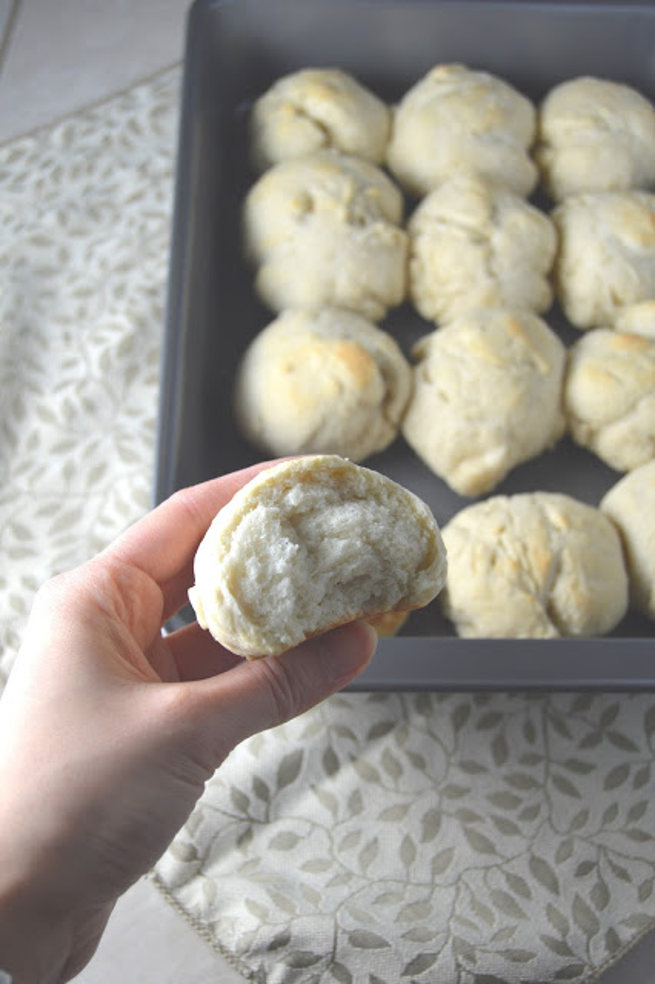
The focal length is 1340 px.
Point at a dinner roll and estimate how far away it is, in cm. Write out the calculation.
Position in the image: (312, 554)
Opposite edges: (189, 594), (432, 520)
Size in pixels = √((432 − 189)² + (594 − 520)²) = 254 px
True size ≈ 6.5 cm
Depth = focal length × true size / size in pixels = 1340 × 6.5 / 254 = 34.3 cm
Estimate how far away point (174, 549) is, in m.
0.401
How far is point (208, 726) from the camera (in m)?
0.335
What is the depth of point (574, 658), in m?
0.431
